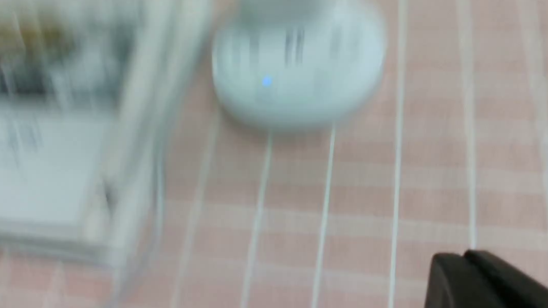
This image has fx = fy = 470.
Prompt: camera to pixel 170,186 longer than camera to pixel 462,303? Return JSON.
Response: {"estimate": true}

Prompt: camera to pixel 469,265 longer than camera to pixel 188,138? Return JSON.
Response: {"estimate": false}

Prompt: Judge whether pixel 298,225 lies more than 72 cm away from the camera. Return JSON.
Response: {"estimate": false}

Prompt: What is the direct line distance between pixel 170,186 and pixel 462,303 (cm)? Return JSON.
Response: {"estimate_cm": 28.4}

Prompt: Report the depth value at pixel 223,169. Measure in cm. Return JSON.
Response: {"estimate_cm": 34.5}

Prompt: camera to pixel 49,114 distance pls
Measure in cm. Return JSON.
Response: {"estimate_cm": 35.8}

